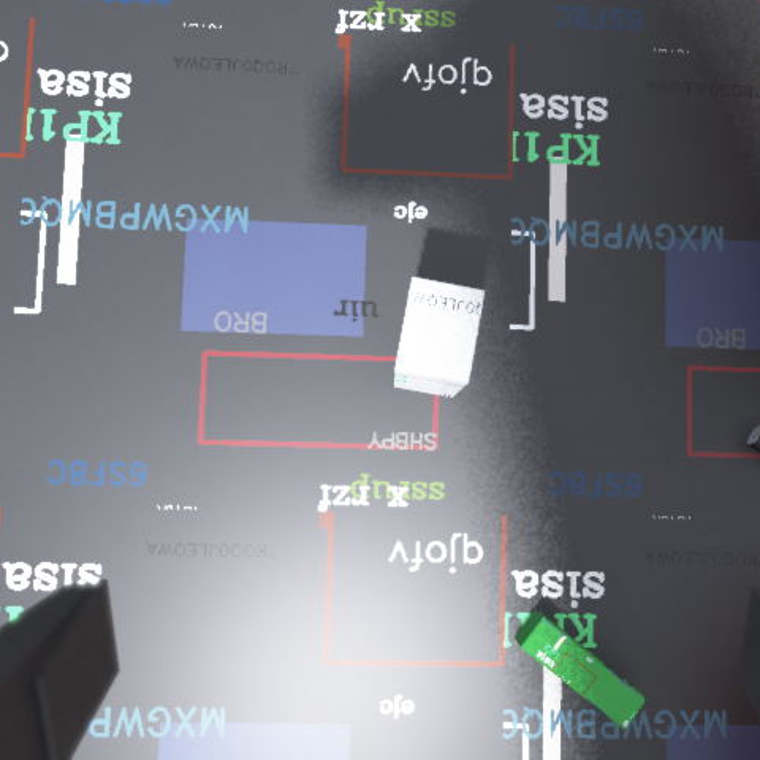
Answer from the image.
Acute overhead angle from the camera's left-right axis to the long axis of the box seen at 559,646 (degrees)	39
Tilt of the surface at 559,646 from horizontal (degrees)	0
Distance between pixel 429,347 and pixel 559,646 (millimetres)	175
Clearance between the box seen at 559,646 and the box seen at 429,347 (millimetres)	122
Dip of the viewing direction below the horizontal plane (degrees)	85
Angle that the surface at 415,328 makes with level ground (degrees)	0
